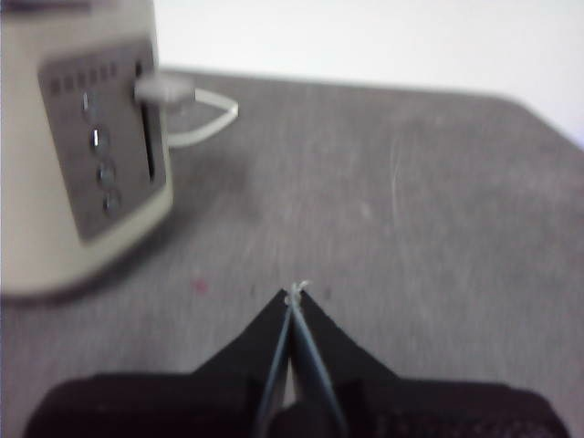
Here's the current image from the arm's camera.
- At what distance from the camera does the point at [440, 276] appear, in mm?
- Estimated at 315 mm.
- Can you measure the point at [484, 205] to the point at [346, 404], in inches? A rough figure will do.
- Somewhere around 15 in.
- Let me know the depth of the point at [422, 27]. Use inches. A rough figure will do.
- Maybe 26 in.
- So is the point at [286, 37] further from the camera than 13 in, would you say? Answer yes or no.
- Yes.
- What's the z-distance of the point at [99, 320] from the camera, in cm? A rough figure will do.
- Its depth is about 25 cm.
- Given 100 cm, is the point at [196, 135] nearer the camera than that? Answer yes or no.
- Yes.
